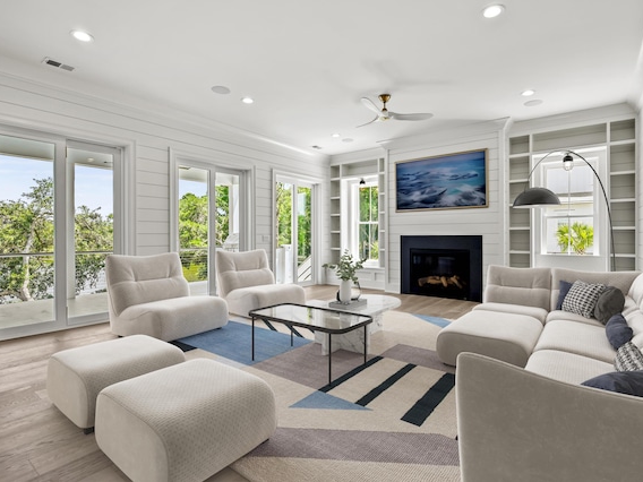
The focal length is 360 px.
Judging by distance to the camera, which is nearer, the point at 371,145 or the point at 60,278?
the point at 60,278

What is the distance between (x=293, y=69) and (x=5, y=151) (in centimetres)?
312

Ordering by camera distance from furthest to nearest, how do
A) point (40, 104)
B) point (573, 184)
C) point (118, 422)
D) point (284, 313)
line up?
point (573, 184)
point (40, 104)
point (284, 313)
point (118, 422)

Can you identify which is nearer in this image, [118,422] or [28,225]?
[118,422]

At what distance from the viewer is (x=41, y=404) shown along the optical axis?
238 cm

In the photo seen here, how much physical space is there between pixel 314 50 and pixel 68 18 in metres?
2.02

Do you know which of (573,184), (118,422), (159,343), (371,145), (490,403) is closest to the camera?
(490,403)

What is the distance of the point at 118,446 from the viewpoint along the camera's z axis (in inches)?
64.1

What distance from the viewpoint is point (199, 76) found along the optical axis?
4.02 meters

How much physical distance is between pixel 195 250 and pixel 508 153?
5105 mm

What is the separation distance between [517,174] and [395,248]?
2.37 metres

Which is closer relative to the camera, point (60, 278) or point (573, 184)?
point (60, 278)

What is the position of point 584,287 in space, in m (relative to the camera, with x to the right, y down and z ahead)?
(2.28, 0.41, 3.07)

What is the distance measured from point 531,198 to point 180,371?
3417 millimetres

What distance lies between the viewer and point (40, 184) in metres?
4.07

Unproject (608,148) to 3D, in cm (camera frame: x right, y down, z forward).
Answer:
(394, -127, 485)

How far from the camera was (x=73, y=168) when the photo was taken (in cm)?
435

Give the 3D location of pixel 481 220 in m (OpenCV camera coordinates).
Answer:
(2.59, -0.34, 5.77)

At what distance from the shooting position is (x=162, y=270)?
4.21 meters

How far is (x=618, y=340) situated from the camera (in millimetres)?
2159

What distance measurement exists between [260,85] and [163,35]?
124 cm

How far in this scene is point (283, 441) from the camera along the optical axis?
6.22ft

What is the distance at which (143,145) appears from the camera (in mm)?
4796
